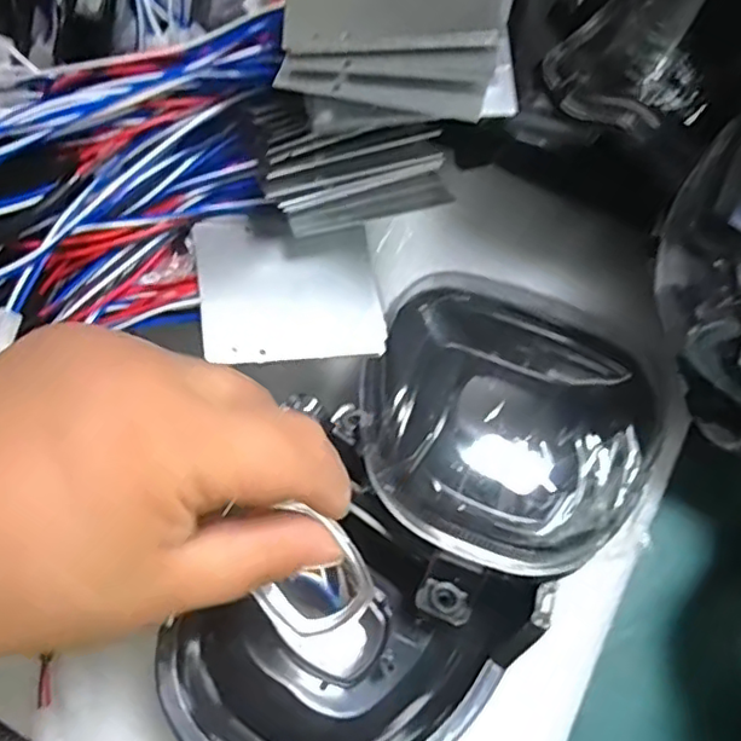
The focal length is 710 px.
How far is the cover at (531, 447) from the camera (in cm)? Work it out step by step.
Edge pixels: (363, 424), (664, 424)
Real size ≈ 12.0 cm
Size in the image = 664 - 363 = 301 px
Distance = focal length × real size / size in the image = 710 × 12.0 / 301 = 28.3 cm
